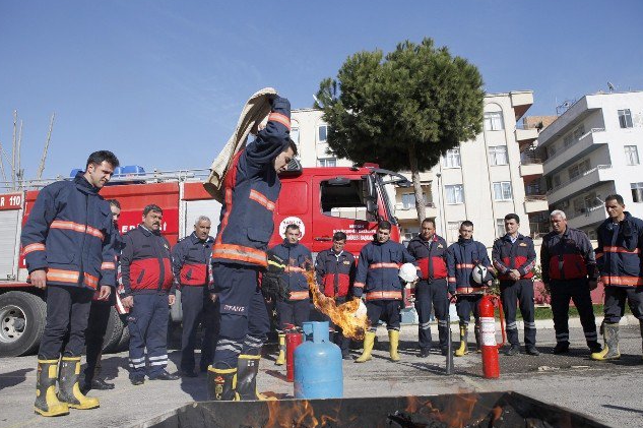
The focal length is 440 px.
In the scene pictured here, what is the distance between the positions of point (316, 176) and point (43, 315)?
17.3 feet

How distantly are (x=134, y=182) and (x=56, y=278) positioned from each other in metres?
5.67

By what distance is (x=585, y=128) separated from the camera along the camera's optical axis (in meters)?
36.3

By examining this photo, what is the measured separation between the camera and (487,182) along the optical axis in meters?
33.5

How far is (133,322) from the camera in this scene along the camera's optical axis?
220 inches

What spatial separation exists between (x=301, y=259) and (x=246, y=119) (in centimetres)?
372

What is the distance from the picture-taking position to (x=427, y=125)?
17.9 meters

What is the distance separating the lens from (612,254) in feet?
19.2

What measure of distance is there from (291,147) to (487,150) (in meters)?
33.3

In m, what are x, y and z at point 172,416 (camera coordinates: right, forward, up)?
(-0.58, 1.75, -0.79)

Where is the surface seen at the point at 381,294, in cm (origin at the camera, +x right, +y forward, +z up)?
(90, 665, -120)

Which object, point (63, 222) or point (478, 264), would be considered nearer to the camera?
point (63, 222)

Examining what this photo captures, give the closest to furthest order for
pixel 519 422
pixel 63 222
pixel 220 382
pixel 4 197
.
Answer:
pixel 519 422
pixel 220 382
pixel 63 222
pixel 4 197

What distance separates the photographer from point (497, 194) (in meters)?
33.5

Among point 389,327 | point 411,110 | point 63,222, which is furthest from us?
point 411,110

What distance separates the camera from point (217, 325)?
6212mm

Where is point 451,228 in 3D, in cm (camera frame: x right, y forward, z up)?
(970, 3299, -106)

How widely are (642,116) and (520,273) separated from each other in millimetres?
35984

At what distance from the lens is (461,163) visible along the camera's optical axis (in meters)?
34.0

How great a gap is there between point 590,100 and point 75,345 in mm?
39600

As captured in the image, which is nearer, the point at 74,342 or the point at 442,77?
the point at 74,342

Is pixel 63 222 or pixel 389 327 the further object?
pixel 389 327

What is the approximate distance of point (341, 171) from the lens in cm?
761
